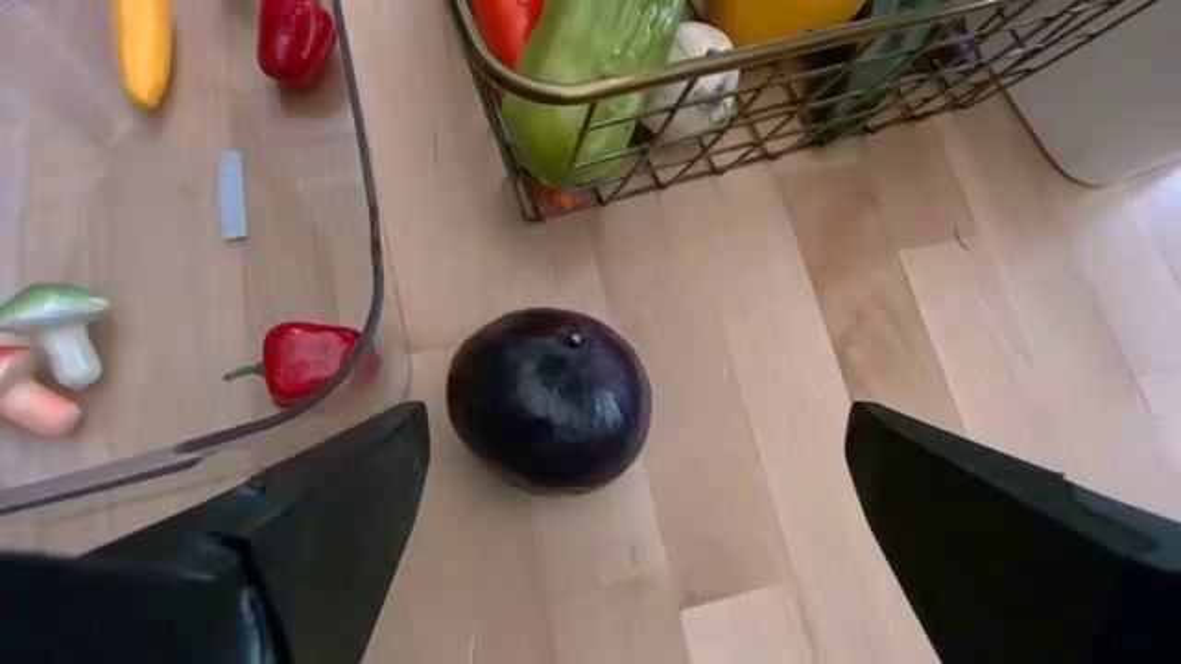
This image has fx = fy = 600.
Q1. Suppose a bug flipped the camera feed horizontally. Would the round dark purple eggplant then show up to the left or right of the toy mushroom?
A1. Left.

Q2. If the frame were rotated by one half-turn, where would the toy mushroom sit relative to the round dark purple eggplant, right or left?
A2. Right.

